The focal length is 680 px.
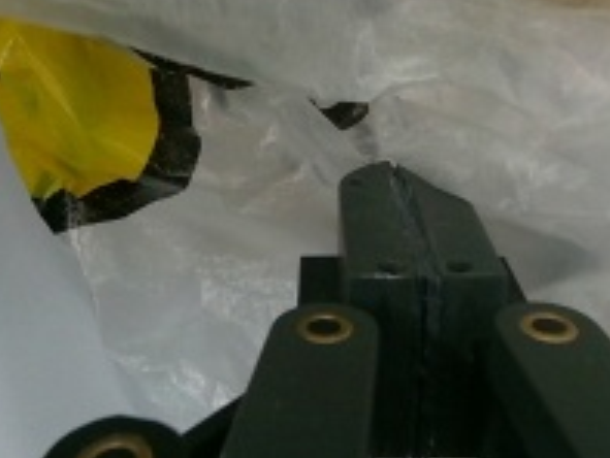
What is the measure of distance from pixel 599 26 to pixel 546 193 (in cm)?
4.7

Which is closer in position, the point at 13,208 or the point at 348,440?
the point at 348,440

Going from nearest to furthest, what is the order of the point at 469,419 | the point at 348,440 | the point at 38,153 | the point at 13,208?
the point at 348,440 → the point at 469,419 → the point at 38,153 → the point at 13,208

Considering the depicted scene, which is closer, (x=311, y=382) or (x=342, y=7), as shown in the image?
(x=311, y=382)

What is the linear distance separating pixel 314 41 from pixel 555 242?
0.198ft

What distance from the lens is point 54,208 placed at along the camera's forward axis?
0.423 feet

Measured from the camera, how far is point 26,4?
0.405 feet

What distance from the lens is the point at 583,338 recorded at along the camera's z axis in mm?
68

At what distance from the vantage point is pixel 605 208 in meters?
0.12

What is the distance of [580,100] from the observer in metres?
0.14

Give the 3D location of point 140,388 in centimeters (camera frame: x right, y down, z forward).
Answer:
(-2.5, 2.4, 10.6)

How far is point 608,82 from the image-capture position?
0.14 m

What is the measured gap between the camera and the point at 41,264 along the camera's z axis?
131 millimetres

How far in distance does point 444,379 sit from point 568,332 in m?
0.02

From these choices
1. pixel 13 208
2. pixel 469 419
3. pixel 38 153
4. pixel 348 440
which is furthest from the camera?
pixel 13 208

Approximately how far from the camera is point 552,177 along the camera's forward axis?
126mm

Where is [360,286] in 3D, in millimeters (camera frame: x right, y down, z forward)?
(7, 6, 78)

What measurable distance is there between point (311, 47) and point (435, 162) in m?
0.03

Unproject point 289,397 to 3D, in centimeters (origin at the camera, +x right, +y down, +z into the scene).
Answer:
(-0.1, 1.5, 6.2)

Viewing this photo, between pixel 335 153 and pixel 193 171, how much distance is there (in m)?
0.03

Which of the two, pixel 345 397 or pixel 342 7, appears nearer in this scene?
pixel 345 397

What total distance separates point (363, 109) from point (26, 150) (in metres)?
0.06

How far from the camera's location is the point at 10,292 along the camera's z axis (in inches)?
5.41
